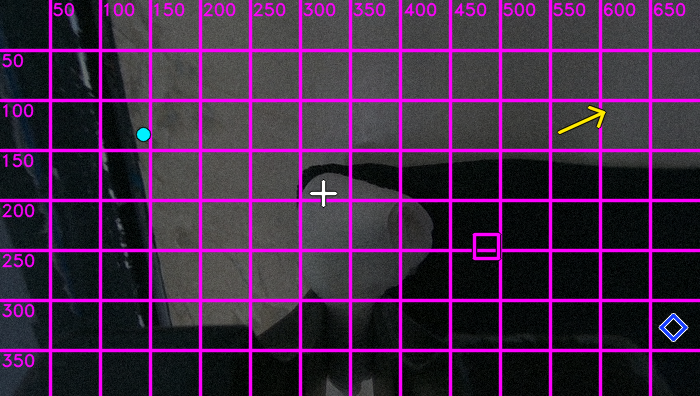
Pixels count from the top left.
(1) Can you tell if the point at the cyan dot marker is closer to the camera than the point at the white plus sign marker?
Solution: no
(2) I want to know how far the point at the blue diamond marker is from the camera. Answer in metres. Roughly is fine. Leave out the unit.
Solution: 0.12
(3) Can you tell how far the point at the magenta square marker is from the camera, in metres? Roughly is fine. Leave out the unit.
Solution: 0.13
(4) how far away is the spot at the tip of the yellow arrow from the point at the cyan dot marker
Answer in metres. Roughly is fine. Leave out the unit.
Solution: 0.21
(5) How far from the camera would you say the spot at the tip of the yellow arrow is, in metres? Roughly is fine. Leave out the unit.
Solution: 0.11
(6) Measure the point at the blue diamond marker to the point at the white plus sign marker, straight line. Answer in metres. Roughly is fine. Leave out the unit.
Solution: 0.13
